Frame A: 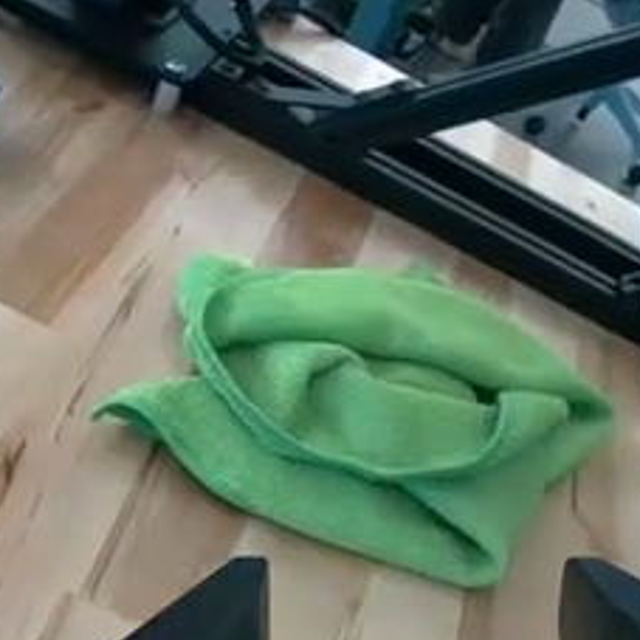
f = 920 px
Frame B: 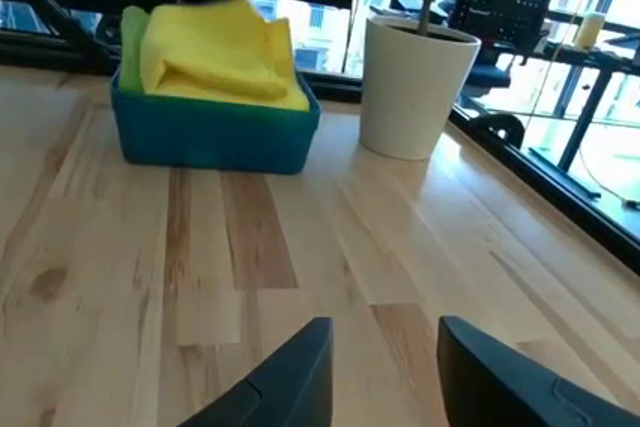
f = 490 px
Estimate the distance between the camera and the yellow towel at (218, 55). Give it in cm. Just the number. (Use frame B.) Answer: 42.8
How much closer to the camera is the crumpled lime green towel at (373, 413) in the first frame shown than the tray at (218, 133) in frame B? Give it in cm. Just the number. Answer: 8.6
